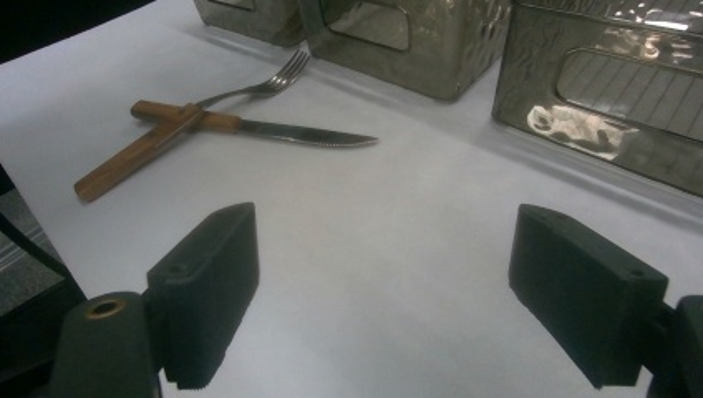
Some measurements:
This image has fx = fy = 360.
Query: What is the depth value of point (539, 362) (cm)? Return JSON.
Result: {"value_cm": 14.5}
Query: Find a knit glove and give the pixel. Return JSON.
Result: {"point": null}
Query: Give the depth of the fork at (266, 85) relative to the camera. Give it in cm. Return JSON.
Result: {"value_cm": 30.0}
